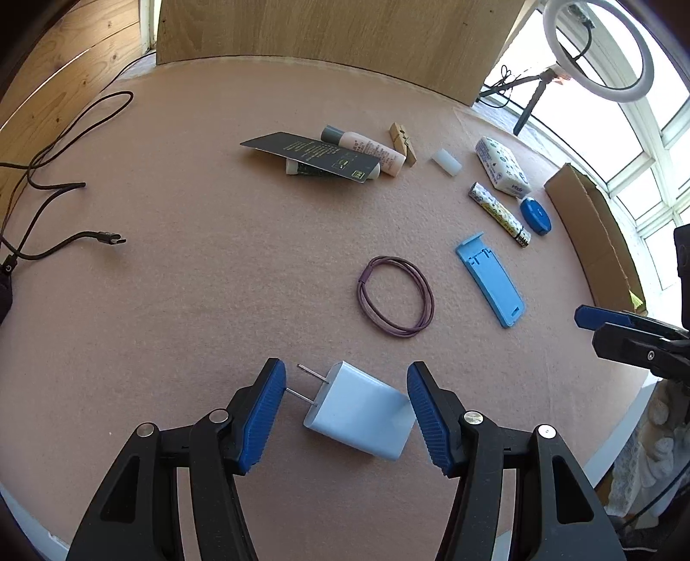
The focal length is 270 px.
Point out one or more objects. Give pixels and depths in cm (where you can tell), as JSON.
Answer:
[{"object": "wooden board", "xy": [328, 34]}, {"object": "ring light", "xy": [597, 49]}, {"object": "pink desk", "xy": [216, 280], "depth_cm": 13.7}, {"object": "white charger plug", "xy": [361, 412], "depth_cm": 11.0}, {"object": "pink felt tabletop", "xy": [180, 311], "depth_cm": 12.5}]

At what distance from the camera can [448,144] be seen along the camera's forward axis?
0.853 feet

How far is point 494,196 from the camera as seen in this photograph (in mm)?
245

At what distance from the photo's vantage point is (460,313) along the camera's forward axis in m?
0.17

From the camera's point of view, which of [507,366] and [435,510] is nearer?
[435,510]

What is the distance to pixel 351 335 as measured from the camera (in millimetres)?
147

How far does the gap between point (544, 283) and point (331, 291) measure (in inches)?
8.86

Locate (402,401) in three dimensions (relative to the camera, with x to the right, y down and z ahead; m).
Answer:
(0.027, 0.051, 0.117)

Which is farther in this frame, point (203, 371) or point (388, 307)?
point (388, 307)

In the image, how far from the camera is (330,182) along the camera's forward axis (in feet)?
0.61

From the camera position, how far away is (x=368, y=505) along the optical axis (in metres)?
0.11

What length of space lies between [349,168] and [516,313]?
0.17m

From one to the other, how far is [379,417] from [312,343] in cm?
5.3

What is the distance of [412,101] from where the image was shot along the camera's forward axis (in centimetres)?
28.9

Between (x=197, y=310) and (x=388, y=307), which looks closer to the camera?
(x=197, y=310)

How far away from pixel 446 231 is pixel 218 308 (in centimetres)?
17.4

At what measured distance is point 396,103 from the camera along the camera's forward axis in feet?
0.89

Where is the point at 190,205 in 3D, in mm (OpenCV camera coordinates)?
(-104, -59, 148)
